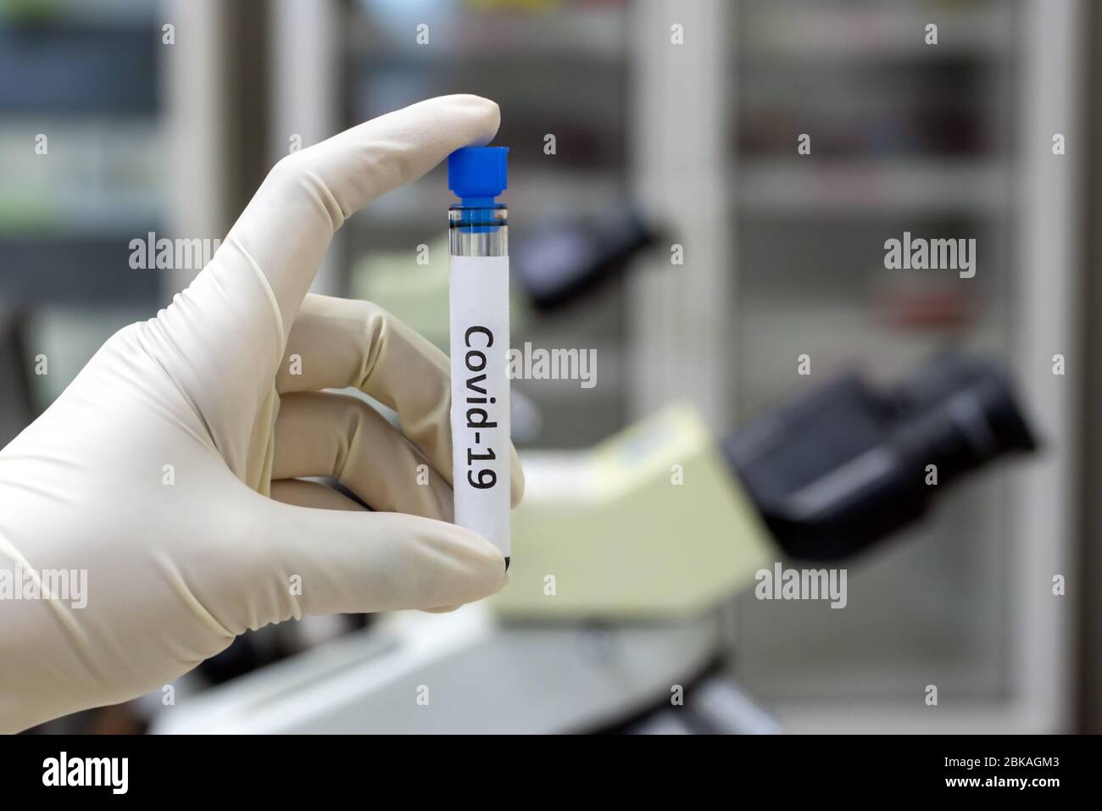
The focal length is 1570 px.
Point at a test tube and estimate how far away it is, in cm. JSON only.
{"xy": [481, 341], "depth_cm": 38.2}
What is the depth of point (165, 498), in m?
0.381
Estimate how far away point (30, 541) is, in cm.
37.7
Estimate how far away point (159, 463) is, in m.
0.382
